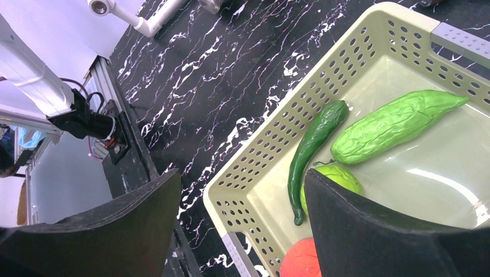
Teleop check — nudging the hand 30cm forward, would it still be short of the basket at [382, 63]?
No

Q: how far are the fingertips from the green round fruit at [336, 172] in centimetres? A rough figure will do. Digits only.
14

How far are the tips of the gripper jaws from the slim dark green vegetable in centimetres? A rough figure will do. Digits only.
19

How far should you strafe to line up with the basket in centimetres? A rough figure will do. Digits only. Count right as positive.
17

